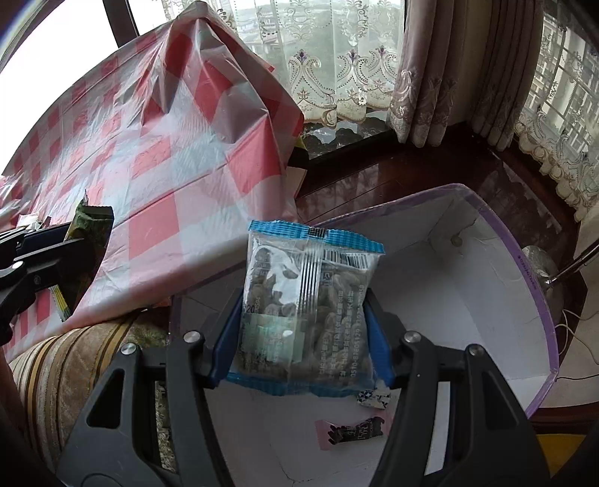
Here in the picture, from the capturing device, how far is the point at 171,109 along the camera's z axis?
0.803 ft

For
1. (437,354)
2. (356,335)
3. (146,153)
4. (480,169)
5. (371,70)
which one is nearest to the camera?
(437,354)

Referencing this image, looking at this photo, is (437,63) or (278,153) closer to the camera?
(278,153)

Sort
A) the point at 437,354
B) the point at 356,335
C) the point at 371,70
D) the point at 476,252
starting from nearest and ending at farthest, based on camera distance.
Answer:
the point at 437,354 < the point at 356,335 < the point at 476,252 < the point at 371,70

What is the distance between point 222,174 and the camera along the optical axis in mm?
184

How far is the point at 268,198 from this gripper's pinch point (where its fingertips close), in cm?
7.3

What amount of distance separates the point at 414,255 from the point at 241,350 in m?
0.256

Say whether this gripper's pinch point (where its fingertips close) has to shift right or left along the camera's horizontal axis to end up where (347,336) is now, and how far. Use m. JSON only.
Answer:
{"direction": "right", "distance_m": 0.019}

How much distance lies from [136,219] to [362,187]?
0.940 m

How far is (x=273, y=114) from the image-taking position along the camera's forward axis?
341 mm

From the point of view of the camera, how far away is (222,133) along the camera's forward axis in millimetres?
198

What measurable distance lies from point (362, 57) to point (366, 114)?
34.8cm

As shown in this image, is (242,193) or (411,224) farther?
(411,224)

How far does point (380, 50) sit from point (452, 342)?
1.089 m

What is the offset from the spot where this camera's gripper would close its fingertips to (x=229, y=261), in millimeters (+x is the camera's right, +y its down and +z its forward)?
(-52, -17, 24)

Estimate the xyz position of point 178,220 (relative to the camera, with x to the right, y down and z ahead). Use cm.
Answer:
(-10.0, -1.0, 16.6)

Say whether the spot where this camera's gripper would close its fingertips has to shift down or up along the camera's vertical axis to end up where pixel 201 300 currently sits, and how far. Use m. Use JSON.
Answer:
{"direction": "down", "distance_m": 0.026}

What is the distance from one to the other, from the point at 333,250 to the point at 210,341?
0.073 m

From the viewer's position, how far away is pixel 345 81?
791mm

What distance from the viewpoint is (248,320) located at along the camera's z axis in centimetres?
10.0

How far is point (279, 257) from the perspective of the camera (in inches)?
4.58

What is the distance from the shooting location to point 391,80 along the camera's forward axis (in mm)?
853

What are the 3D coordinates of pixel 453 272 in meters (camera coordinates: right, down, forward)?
(0.195, 0.052, 0.250)

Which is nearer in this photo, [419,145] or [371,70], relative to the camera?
[371,70]

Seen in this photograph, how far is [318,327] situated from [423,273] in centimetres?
22.5

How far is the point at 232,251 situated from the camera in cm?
15.1

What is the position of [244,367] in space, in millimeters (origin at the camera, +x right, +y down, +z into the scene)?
(-27, 62, 91)
